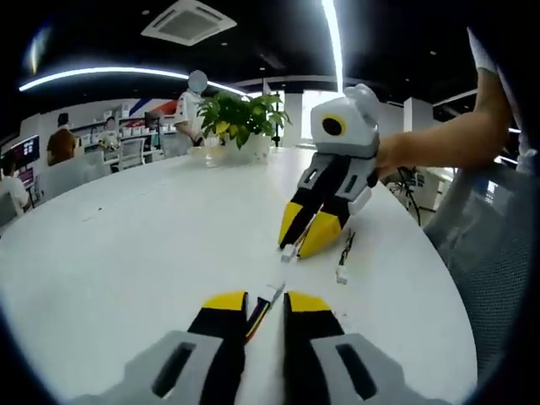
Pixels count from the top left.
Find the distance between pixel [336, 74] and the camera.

~11.7 feet

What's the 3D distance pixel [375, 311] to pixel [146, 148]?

~13.6 feet

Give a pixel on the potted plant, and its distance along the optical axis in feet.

[240, 122], 2.0 feet

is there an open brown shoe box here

no

